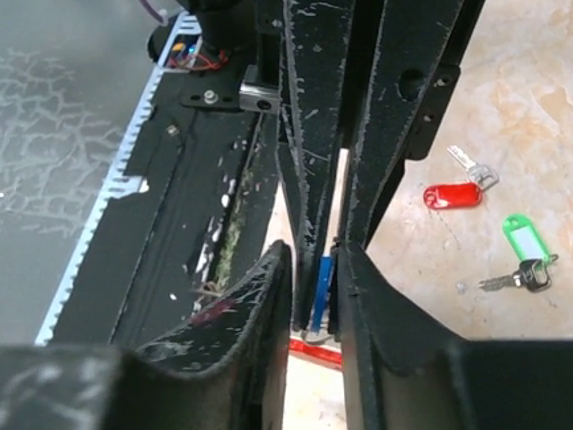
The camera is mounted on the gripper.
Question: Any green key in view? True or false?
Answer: True

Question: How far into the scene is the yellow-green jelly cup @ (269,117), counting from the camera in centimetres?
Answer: This photo doesn't show any yellow-green jelly cup.

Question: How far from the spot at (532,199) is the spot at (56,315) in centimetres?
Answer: 40.6 cm

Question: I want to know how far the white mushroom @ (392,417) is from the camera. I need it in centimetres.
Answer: I can't tell, because I don't see any white mushroom.

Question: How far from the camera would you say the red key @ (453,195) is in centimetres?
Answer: 42.4 cm

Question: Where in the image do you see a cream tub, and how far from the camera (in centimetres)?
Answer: This image doesn't seem to have a cream tub in it.

